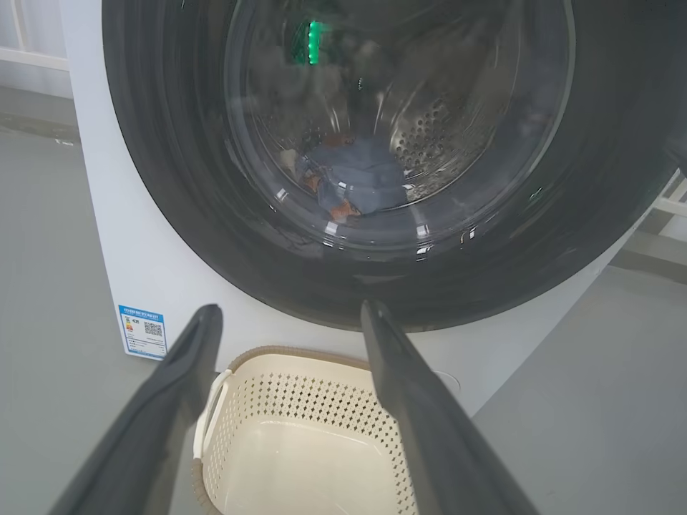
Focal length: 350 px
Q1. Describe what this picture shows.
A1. A two-fingered gripper is held in front of a white front-loading washing machine with some clothes in its drum, and an empty cream-coloured basket sits below on a grey floor.

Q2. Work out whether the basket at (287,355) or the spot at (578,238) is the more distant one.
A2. The basket at (287,355).

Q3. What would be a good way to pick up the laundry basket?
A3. Grip it by its rim or handle.

